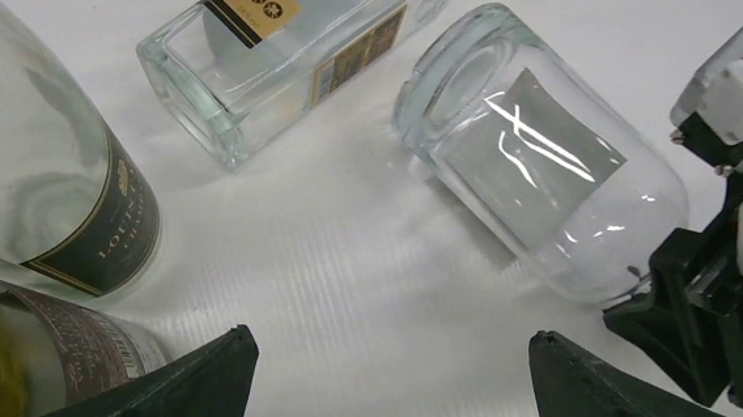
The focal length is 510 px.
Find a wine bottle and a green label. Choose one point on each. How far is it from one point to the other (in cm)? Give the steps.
Wine bottle: pixel (76, 213), depth ≈ 17.6 cm
Green label: pixel (102, 255), depth ≈ 20.9 cm
Difference in the image plane ≈ 1.7 cm
Depth difference = 20.9 − 17.6 = 3.3 cm
Distance = √(difference in the image plane² + depth difference²) = √(1.7² + 3.3²) = 3.7 cm
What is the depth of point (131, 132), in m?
0.295
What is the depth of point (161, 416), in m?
0.094
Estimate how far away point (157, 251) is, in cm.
27.1
